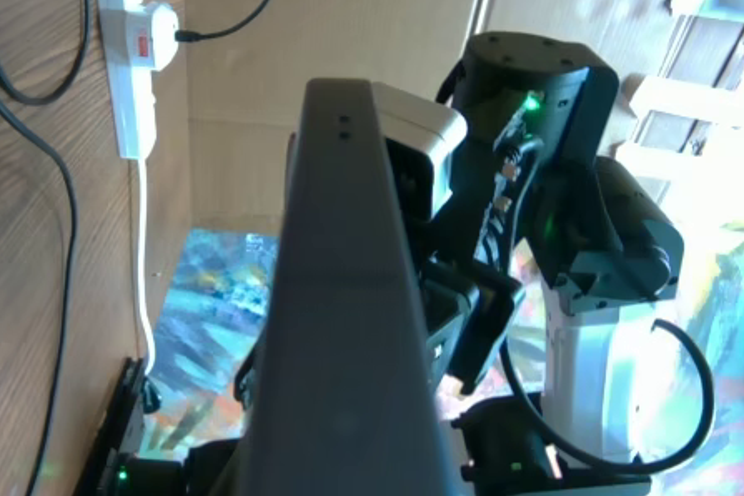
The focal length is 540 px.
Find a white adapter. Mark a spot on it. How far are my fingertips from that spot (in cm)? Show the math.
Where the fingertips would meet: pixel (288, 435), depth ≈ 9.5 cm
White adapter: pixel (138, 27), depth ≈ 46.0 cm
Ahead = object depth − fingertip depth = 46.0 − 9.5 = 36.5 cm
Right of the fingertips ≈ -13.2 cm
Down from the fingertips ≈ -21.9 cm
Distance = √(ahead² + right² + down²) = √(36.5² + (-13.2)² + (-21.9)²) = 44.6 cm
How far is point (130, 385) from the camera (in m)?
0.606
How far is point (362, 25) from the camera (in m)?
0.811
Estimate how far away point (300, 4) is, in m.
0.799
